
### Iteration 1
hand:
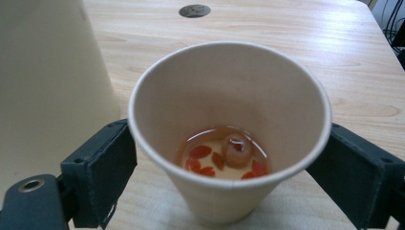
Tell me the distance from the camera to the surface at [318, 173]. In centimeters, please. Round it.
8

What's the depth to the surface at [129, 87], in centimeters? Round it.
21


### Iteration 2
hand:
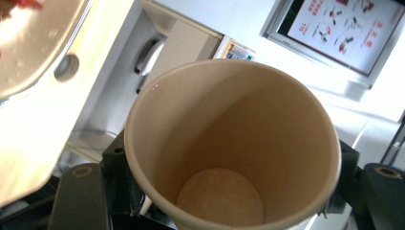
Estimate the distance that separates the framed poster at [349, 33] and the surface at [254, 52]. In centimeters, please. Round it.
64

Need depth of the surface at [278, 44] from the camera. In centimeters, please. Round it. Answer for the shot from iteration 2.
142

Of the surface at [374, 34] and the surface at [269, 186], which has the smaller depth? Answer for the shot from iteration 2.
surface at [269, 186]

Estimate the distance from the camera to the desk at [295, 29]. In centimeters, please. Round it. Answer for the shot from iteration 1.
27

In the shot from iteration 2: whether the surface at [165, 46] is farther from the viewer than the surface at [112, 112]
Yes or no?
No.

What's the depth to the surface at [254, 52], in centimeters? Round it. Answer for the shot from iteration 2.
144

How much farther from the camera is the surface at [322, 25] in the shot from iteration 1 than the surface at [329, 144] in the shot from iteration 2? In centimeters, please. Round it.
20

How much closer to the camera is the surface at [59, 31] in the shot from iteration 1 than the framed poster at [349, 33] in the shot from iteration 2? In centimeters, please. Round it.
129

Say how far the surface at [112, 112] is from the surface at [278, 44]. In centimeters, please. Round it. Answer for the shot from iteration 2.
153

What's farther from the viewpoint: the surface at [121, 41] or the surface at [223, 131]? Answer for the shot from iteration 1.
surface at [121, 41]

